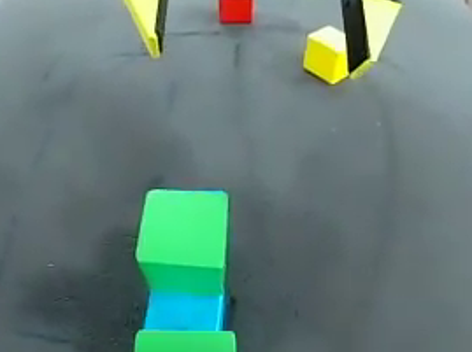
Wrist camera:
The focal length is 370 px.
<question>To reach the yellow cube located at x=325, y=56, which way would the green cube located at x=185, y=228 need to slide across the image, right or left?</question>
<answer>Right.</answer>
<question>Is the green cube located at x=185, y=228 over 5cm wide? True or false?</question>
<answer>False.</answer>
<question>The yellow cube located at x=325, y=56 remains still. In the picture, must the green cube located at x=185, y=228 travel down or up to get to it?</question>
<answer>Up.</answer>
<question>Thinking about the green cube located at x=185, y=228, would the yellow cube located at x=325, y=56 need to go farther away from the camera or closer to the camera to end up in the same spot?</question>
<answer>Closer.</answer>
